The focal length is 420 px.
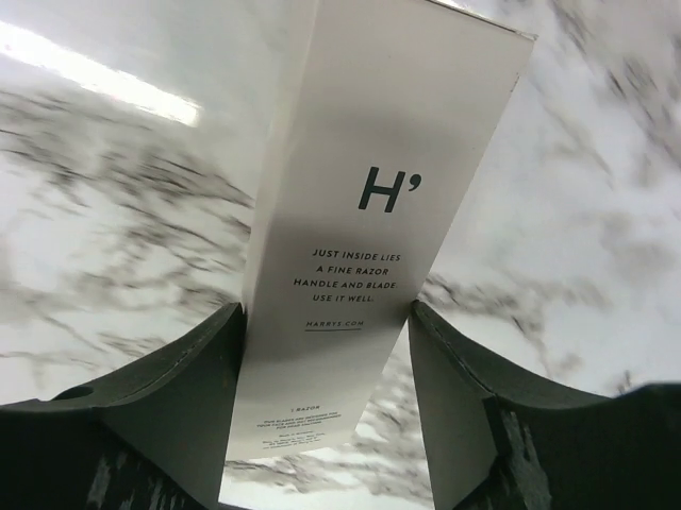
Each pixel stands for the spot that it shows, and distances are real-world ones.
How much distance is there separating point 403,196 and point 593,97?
0.083 metres

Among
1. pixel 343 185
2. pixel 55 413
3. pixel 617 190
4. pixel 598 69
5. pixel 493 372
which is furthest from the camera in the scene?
pixel 617 190

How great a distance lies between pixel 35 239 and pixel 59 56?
7.3 centimetres

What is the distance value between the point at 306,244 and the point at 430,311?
0.150 ft

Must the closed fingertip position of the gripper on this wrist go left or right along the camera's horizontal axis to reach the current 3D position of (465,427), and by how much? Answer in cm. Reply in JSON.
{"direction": "right", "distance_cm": 3.0}

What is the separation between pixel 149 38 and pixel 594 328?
0.215 metres

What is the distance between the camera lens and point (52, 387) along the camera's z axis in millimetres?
208

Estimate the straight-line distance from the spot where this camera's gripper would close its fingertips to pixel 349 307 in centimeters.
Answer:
2.0

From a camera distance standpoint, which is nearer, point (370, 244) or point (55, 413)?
point (55, 413)

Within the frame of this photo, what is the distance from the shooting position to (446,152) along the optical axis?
0.354 ft

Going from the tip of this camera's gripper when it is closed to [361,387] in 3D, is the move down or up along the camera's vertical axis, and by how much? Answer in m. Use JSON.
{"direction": "down", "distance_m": 0.030}

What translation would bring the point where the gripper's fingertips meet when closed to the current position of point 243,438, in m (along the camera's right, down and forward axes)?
(-0.031, 0.048, 0.006)

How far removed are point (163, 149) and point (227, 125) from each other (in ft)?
0.082

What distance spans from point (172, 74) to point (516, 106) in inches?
4.49

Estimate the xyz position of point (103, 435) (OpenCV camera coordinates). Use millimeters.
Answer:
(-35, 26, 60)

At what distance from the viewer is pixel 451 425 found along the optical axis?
0.093m

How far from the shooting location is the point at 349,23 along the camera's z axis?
8.7 cm

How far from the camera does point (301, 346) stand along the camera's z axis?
0.136m

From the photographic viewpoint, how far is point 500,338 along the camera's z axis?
0.642ft

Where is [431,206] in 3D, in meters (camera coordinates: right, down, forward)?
(0.024, -0.014, 0.116)

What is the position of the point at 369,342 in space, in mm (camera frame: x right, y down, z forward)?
(9, 29, 143)

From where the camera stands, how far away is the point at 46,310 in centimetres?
18.2

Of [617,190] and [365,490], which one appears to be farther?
[365,490]

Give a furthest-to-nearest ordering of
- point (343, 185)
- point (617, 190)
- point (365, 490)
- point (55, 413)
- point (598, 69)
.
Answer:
point (365, 490) > point (617, 190) > point (598, 69) > point (343, 185) > point (55, 413)

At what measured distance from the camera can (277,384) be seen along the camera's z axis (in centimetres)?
14.3

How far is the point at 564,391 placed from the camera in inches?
2.77

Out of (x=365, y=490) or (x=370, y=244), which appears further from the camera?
(x=365, y=490)
